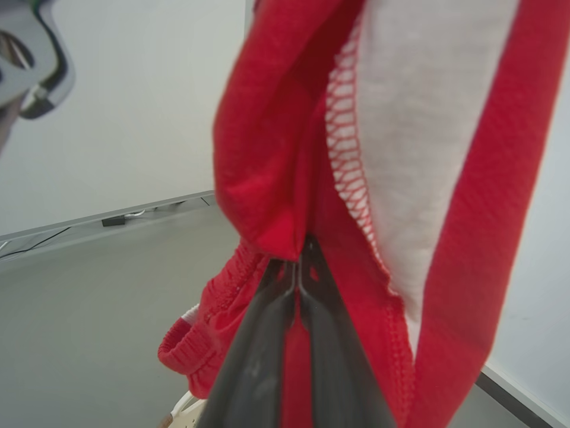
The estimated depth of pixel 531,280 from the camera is 45cm.
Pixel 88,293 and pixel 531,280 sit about 89cm from each other.
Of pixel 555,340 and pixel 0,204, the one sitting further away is pixel 0,204.
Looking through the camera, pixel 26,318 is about 58cm away.
